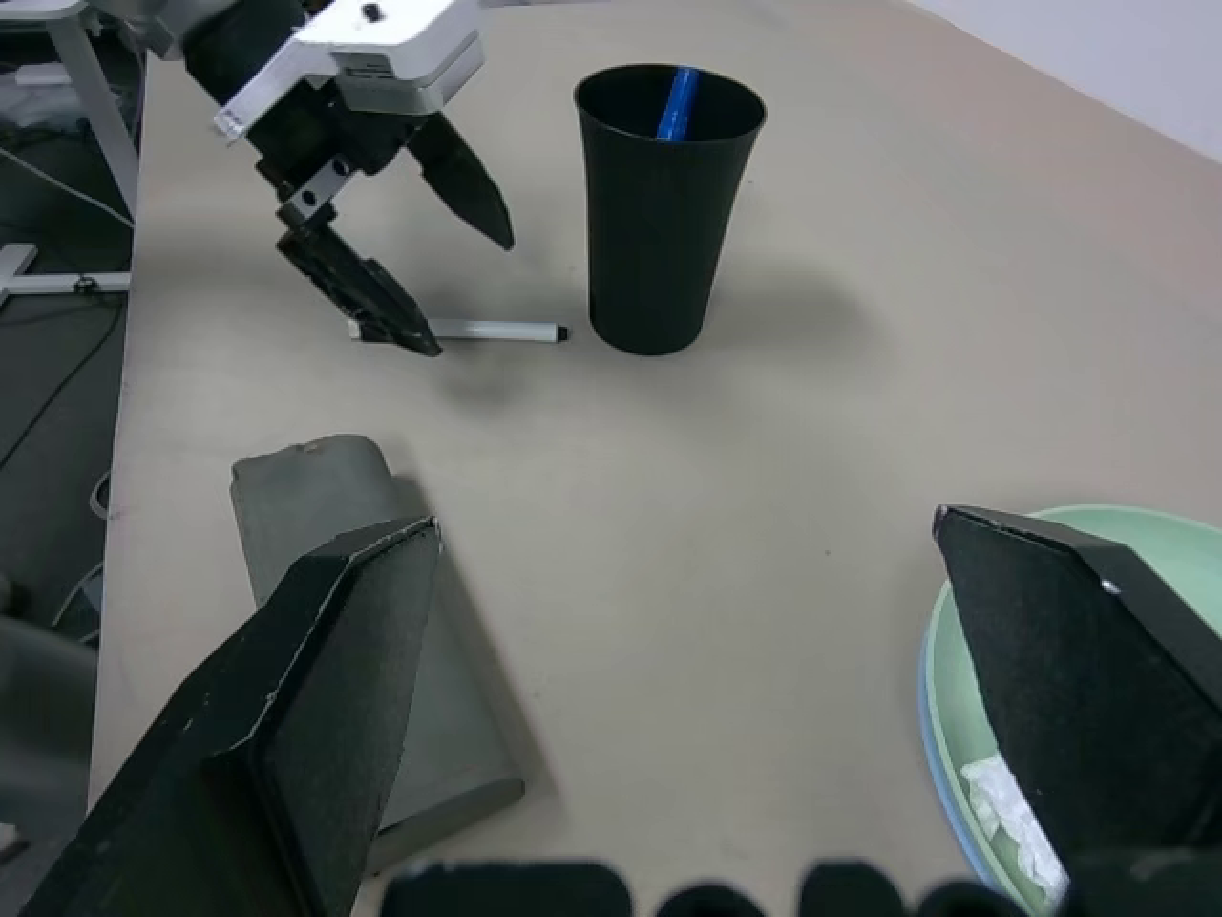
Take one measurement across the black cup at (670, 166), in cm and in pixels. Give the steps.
Actual size ≈ 12.5 cm
Edge pixels: (670, 65), (670, 352)
Apparent size = 352 - 65 = 287 px
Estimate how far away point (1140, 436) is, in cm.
33.7
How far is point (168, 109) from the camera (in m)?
0.50
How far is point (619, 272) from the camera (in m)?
0.33
